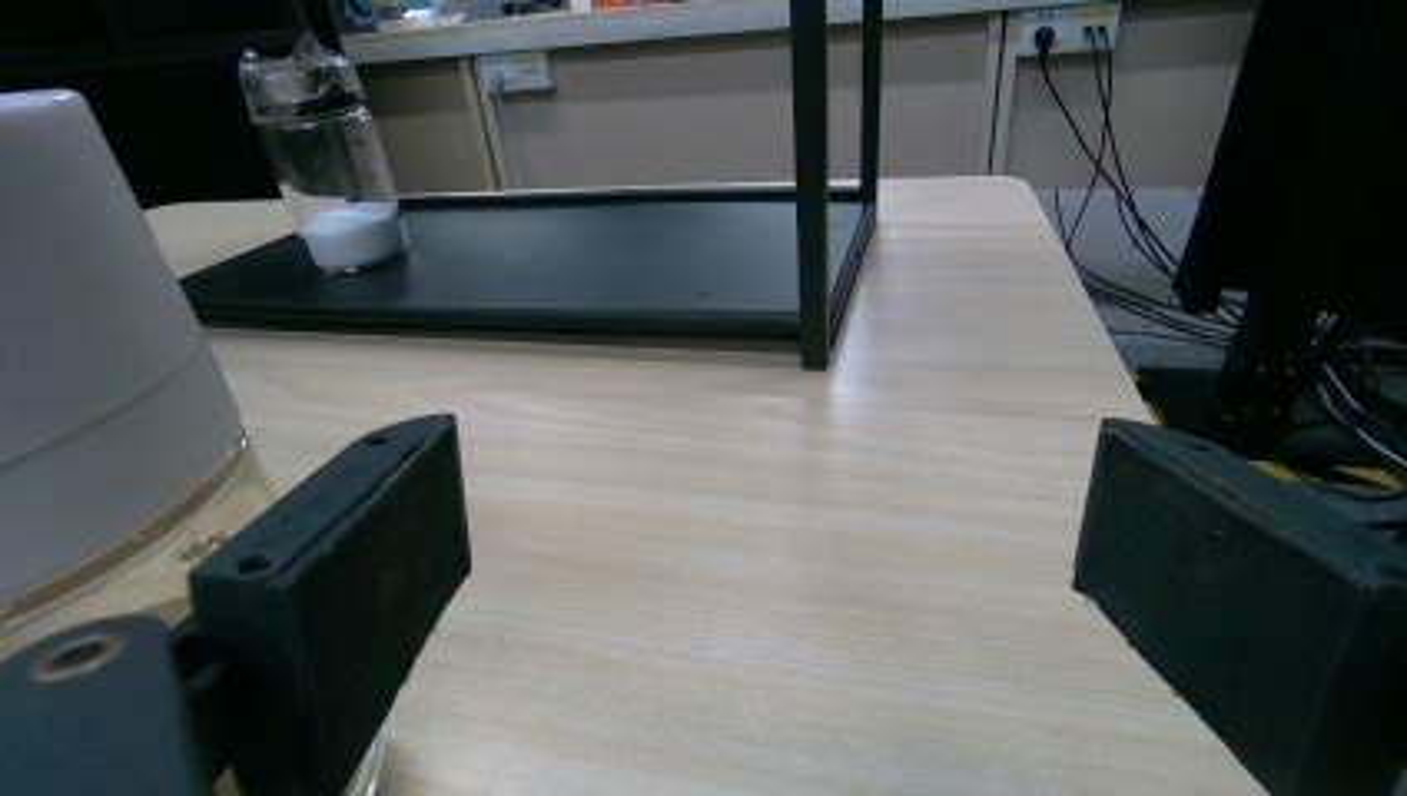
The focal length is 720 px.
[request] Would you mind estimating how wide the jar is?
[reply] 0.059 meters.
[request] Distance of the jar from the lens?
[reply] 0.388 meters.
